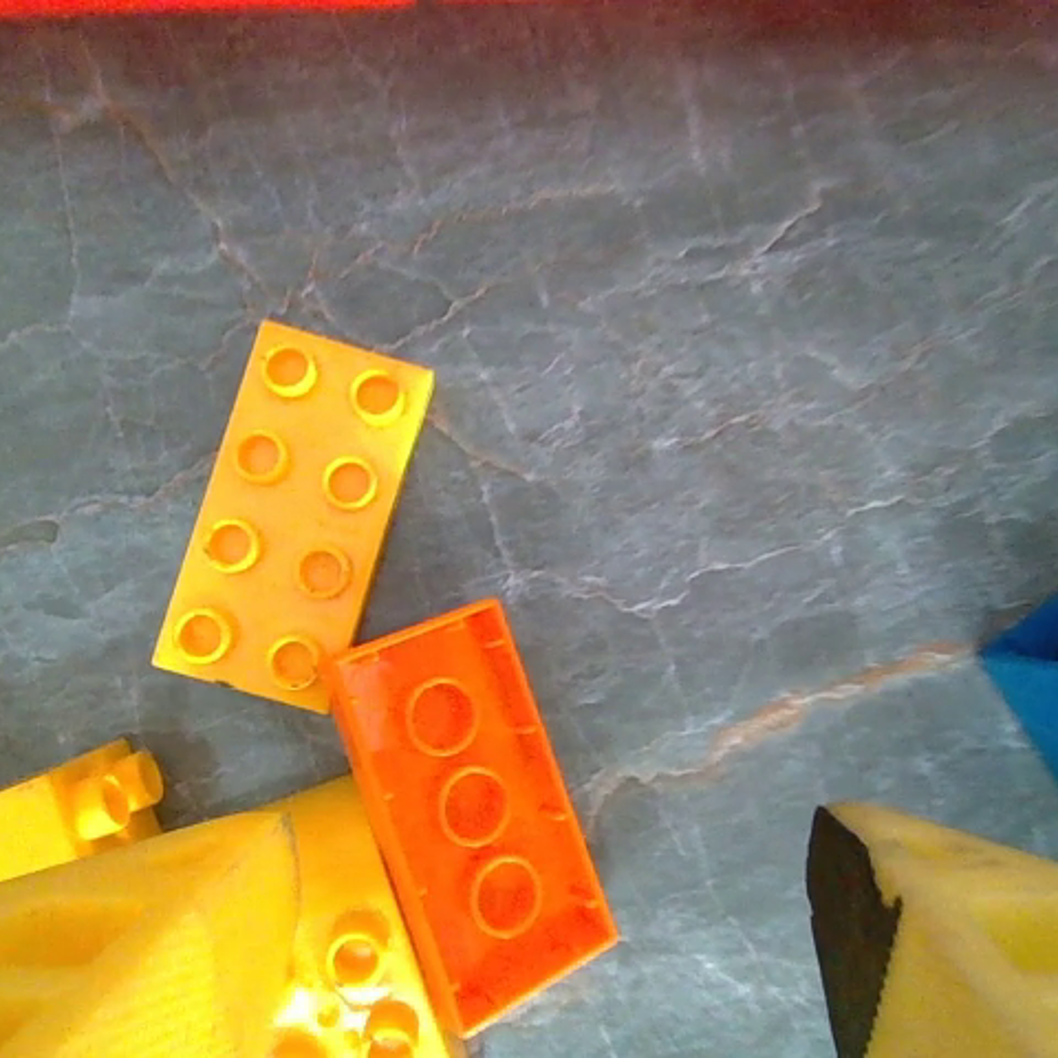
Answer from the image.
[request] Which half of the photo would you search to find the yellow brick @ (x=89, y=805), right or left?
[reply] Left.
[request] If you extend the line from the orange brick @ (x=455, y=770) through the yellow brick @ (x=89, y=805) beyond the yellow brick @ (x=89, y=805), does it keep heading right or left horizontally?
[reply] Left.
